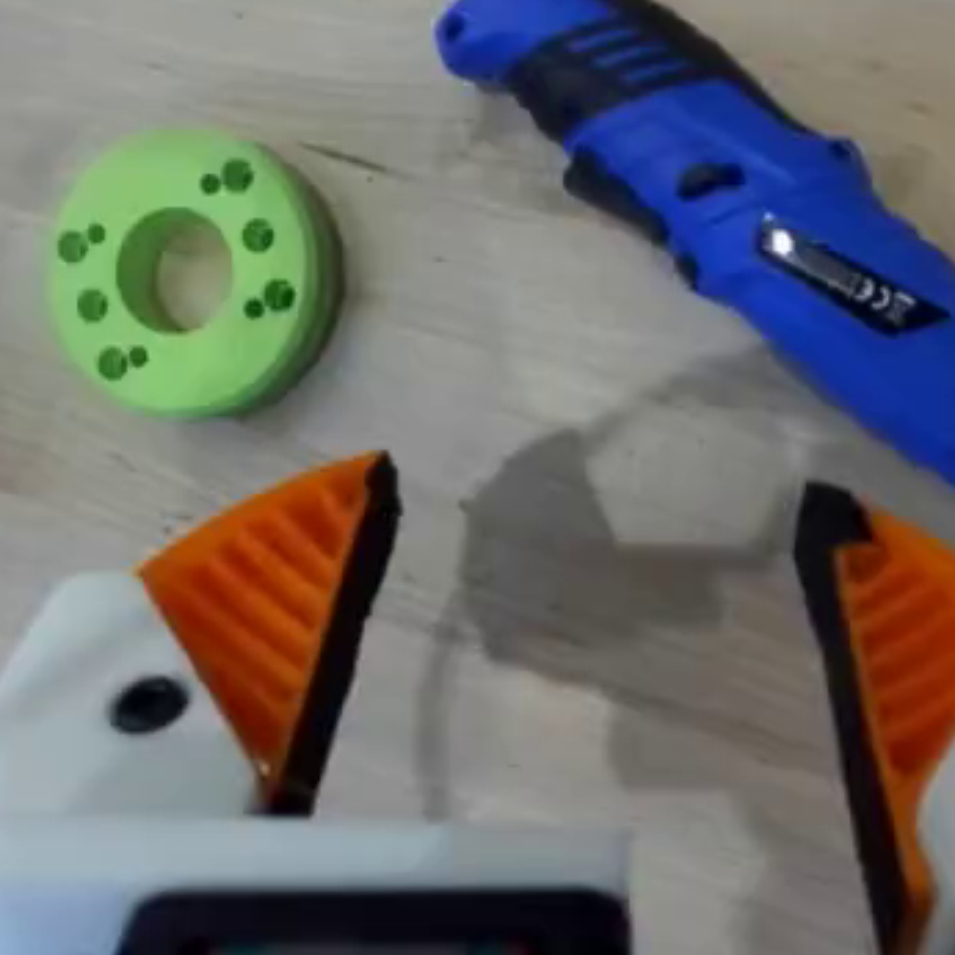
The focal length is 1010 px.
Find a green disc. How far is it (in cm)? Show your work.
Position in the image: (172, 180)
Edge pixels: (51, 273), (335, 273)
Apparent size = 335 − 51 = 284 px
Real size ≈ 8.9 cm
Distance from the camera = focal length × real size / apparent size = 1010 × 8.9 / 284 = 31.7 cm
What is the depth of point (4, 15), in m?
0.332
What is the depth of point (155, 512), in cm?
32.6
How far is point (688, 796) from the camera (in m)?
0.302
